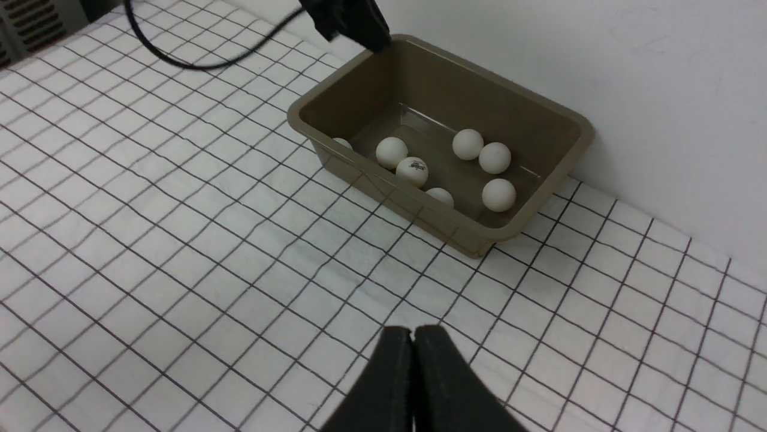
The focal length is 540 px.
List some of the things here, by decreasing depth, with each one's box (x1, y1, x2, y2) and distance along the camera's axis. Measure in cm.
brown plastic bin: [288, 35, 594, 257], 76.2 cm
white ball: [452, 129, 484, 161], 70.2 cm
white ball: [376, 137, 408, 169], 69.7 cm
white ball: [479, 142, 511, 175], 68.5 cm
white ball: [395, 157, 428, 188], 67.2 cm
white ball: [425, 188, 454, 208], 64.6 cm
white ball: [482, 179, 517, 212], 64.6 cm

